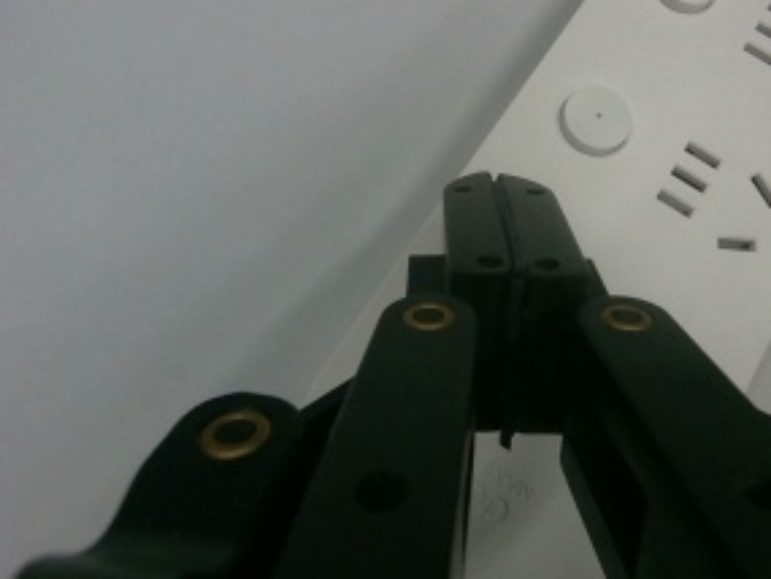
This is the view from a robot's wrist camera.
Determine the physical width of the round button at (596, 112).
The round button at (596, 112): about 1.5 cm.
